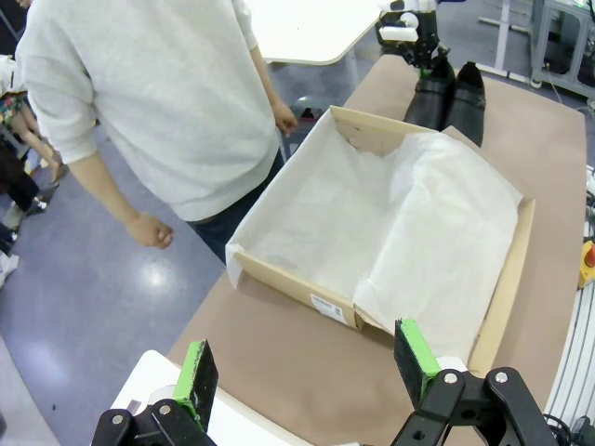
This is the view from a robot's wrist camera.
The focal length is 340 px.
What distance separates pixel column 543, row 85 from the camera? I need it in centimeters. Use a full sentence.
The distance from the camera to pixel column 543, row 85 is 182.0 centimeters.

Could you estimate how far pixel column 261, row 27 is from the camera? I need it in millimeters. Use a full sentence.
From the viewpoint of this photo, pixel column 261, row 27 is 1118 millimeters away.

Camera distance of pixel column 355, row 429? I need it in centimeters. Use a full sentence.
The camera is separated from pixel column 355, row 429 by 42.3 centimeters.

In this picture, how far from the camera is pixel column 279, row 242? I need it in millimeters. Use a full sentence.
Pixel column 279, row 242 has a depth from the camera of 600 millimeters.

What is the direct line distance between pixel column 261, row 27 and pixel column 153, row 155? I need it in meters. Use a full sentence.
Taking depth into account, pixel column 261, row 27 and pixel column 153, row 155 are 0.840 meters apart.

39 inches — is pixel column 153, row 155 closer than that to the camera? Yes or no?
Yes

